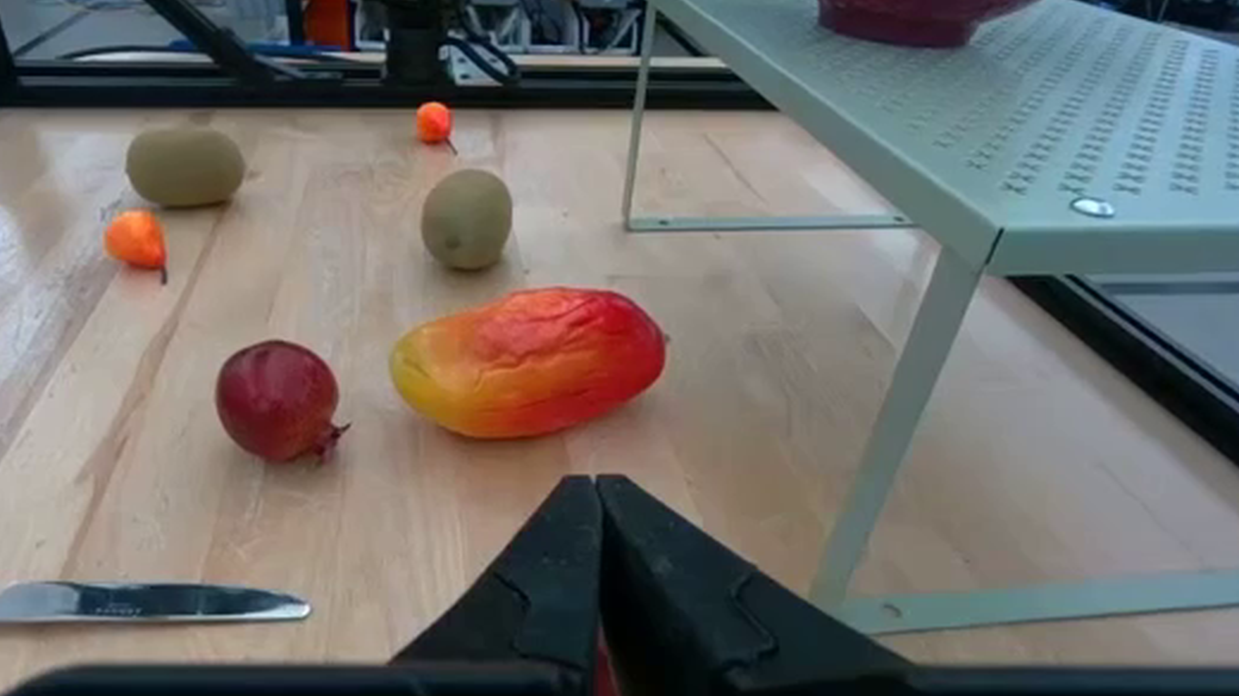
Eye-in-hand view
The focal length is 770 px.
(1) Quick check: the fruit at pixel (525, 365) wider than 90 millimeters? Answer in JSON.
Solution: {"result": false}
